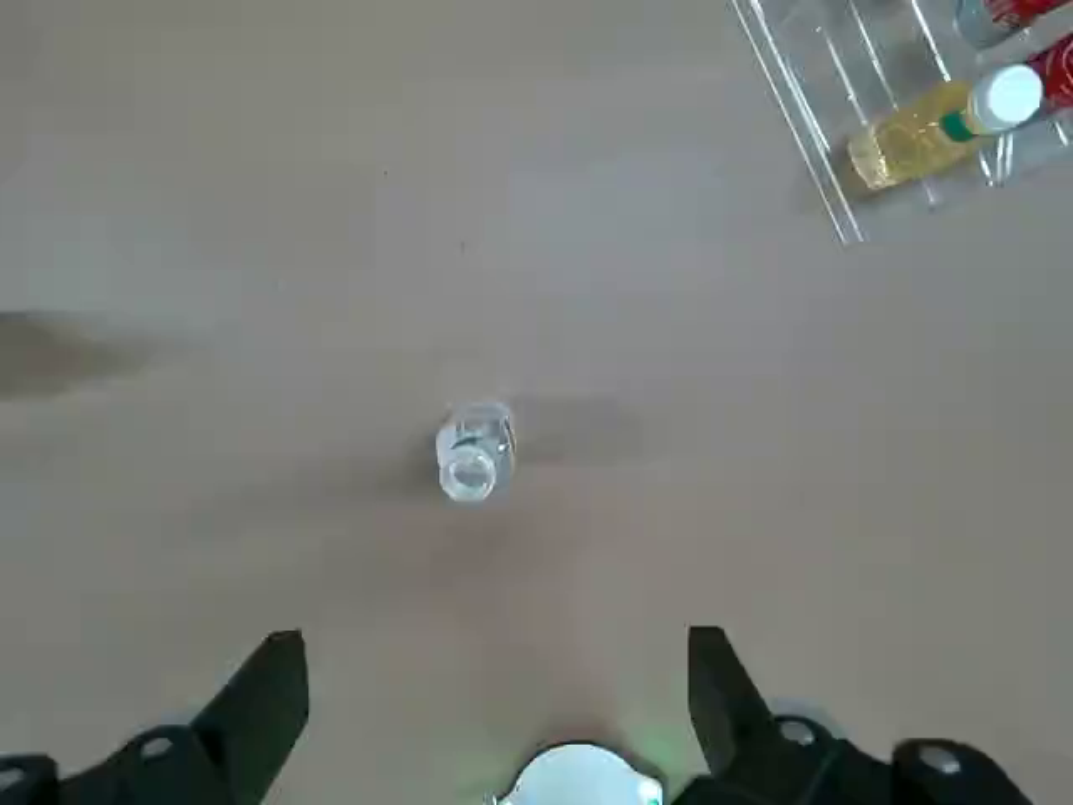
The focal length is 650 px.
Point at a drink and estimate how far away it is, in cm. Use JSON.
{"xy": [944, 126], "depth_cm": 48.4}
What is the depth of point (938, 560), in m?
0.683
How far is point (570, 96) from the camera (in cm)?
61.7
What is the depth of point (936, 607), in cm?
69.0
